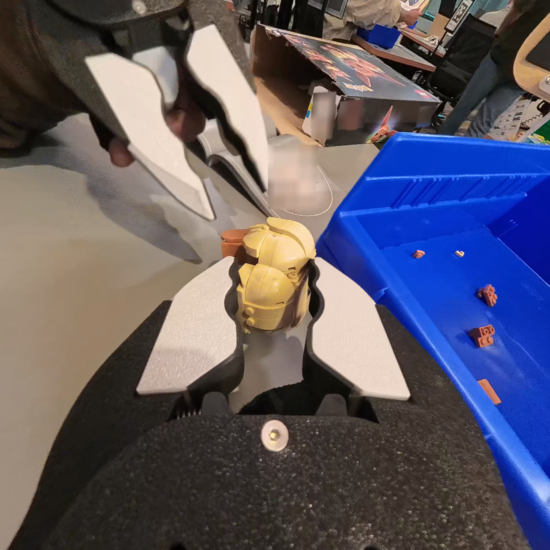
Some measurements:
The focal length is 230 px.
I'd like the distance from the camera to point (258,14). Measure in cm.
~332.4 cm
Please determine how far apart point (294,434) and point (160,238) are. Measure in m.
~0.199 m
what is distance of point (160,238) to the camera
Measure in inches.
~8.1 in
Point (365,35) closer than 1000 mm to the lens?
Nope
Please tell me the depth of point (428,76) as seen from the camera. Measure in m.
~2.883 m
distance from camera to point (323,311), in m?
~0.089 m
